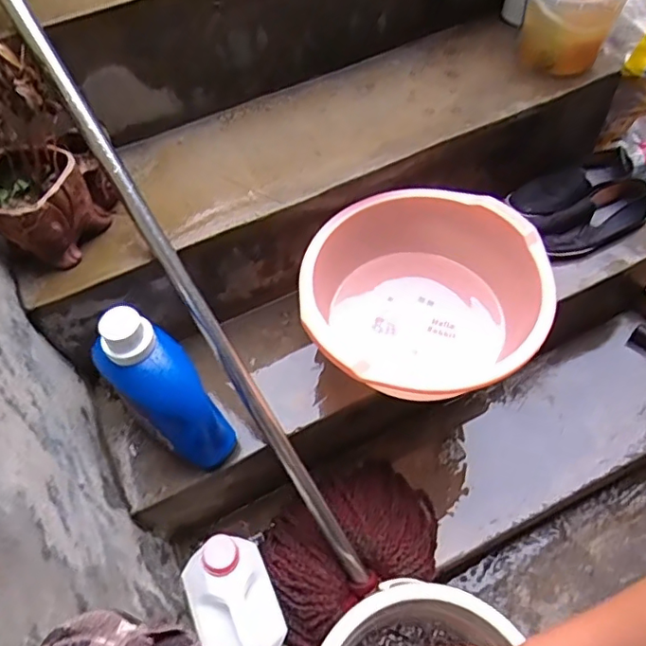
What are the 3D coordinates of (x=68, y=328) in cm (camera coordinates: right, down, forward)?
(-36.2, 0.7, 80.0)

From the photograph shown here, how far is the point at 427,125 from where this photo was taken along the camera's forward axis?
908 millimetres

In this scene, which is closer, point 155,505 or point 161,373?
point 161,373

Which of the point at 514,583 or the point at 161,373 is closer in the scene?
the point at 161,373

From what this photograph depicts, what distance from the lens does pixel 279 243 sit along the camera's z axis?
34.72 inches

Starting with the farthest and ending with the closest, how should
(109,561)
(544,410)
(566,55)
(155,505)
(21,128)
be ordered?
(544,410) > (566,55) > (155,505) > (21,128) > (109,561)

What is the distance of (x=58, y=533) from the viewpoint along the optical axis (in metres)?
0.525

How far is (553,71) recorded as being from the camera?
3.140 feet

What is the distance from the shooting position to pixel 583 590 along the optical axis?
1.039m

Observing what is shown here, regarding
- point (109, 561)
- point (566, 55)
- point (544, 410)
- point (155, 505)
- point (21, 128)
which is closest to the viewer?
point (109, 561)

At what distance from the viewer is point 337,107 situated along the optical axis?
36.61 inches

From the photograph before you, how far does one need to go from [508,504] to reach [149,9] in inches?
37.44

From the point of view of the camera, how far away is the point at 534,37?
3.032ft

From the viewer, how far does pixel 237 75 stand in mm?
910

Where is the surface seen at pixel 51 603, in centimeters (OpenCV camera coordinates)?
(-21.7, 22.5, 45.0)

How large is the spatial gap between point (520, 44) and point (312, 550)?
90.4 cm

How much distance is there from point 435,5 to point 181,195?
0.574m

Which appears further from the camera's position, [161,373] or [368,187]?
[368,187]

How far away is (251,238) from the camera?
33.06 inches

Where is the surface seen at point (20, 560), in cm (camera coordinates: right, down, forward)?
(-23.3, 18.3, 43.3)

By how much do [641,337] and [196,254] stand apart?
0.901 m

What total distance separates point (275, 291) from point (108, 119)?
37.0 cm

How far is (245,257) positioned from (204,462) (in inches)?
12.24
